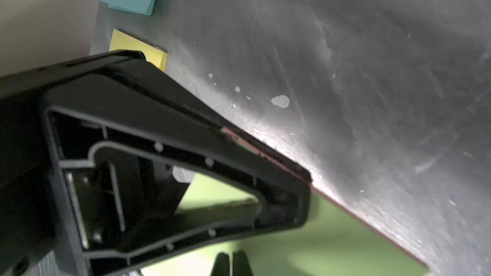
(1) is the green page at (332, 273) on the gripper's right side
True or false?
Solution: true
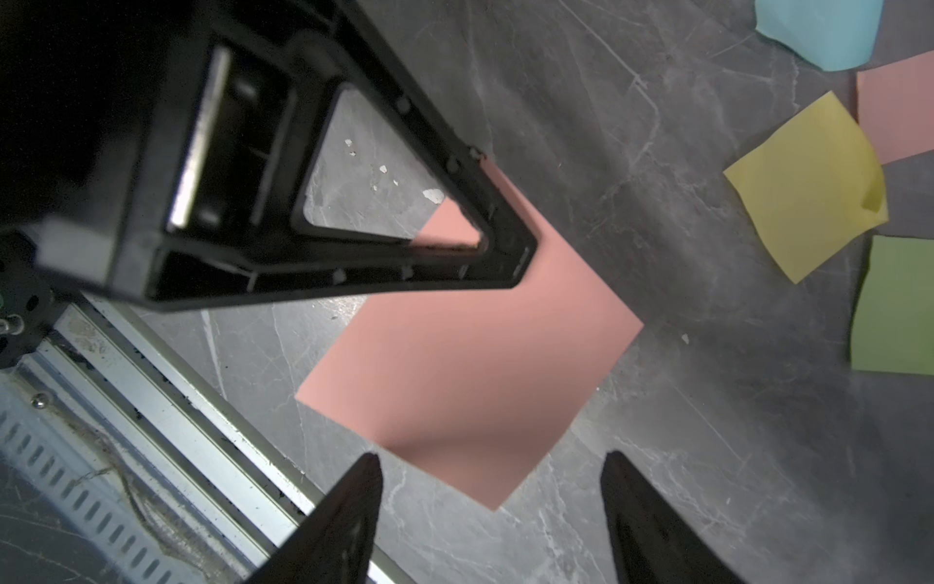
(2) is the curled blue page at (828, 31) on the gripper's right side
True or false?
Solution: true
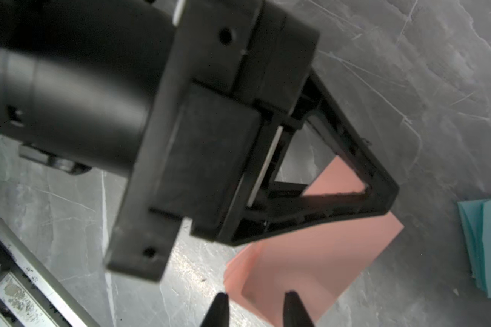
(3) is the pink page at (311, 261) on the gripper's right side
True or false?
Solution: true
